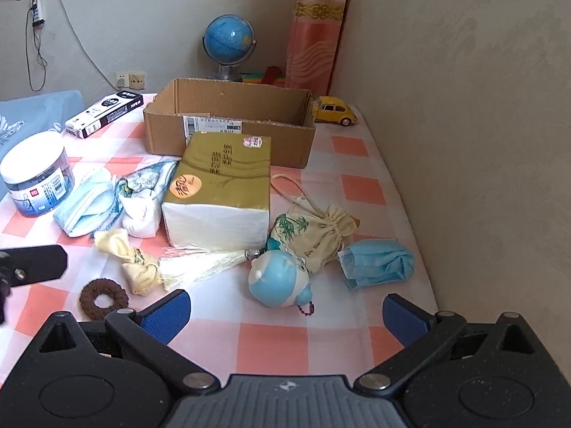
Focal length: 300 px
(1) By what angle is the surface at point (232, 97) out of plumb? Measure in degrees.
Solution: 5
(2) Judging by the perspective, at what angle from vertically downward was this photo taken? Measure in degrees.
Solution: 47
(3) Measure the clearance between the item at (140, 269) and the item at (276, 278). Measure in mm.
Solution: 77
